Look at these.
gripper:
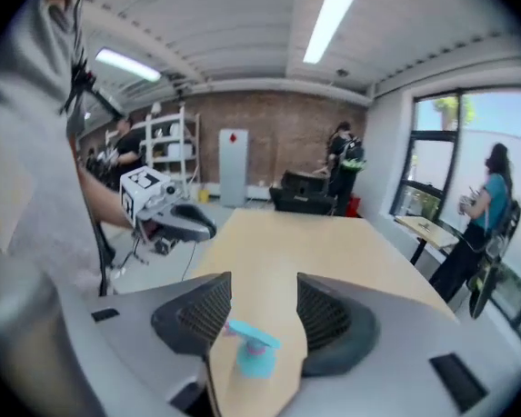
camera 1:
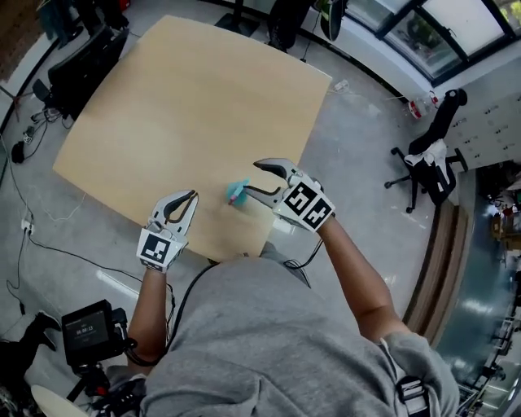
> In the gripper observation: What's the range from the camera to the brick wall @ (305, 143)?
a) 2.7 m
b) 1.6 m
a
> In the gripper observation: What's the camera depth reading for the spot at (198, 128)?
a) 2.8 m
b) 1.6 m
a
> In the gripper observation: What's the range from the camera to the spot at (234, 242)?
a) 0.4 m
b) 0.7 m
b
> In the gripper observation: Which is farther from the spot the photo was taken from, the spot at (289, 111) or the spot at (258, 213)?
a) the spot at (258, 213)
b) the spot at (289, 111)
b
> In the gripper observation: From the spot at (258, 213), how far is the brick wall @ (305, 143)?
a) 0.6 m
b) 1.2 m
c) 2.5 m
c
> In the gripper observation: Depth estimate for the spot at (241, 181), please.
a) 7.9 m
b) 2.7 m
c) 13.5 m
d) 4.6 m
b
